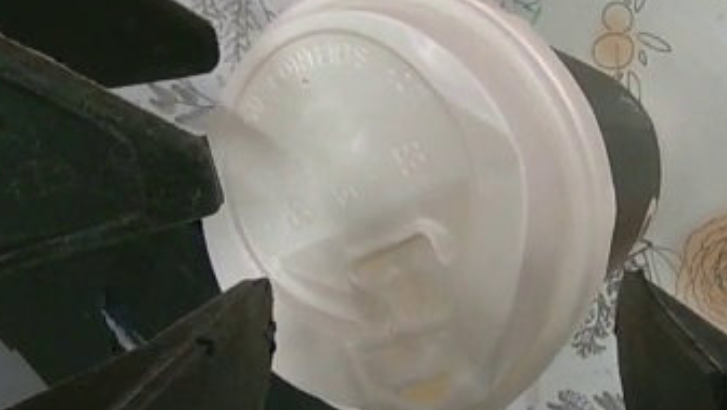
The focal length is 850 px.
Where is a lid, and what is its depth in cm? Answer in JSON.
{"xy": [410, 145], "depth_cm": 15.5}
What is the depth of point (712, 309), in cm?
25.0
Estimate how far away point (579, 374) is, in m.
0.271
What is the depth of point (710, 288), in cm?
24.9
